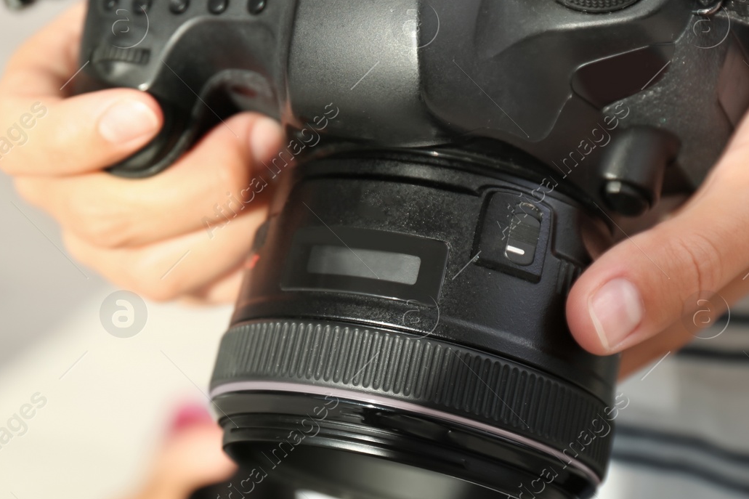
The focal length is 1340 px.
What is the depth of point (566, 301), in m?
0.29
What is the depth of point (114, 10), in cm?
34.4
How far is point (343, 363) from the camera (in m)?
0.29
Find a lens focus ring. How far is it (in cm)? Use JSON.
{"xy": [420, 380], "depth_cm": 28.2}
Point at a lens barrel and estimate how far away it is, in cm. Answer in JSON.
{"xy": [420, 341], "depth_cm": 28.3}
